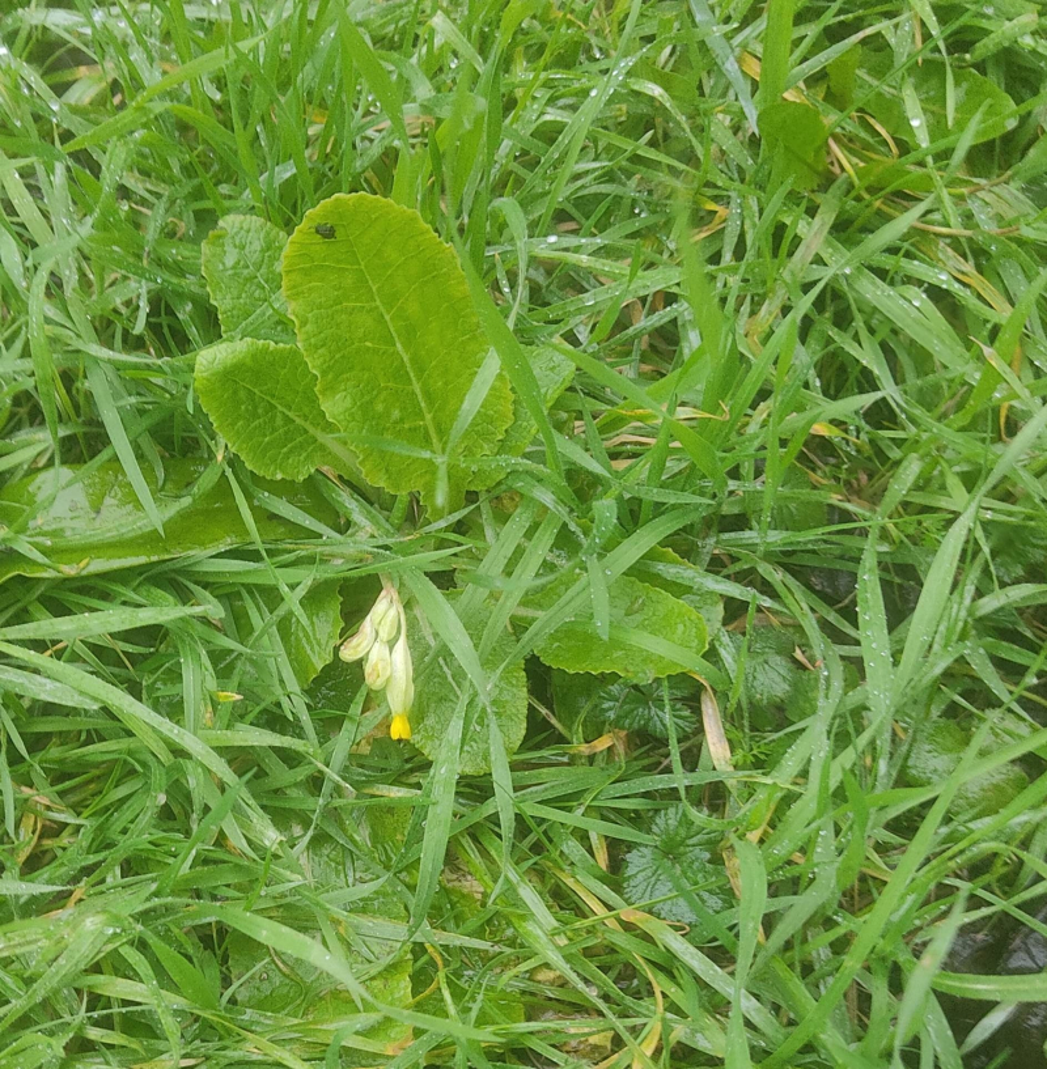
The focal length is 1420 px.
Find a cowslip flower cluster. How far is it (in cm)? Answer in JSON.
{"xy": [386, 657], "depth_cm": 30.1}
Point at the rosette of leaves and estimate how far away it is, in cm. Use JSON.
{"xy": [360, 353], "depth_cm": 29.6}
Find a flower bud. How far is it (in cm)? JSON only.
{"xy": [401, 679], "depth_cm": 29.9}
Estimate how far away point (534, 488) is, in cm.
31.2
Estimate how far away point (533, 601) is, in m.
0.311
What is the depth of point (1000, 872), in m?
0.304
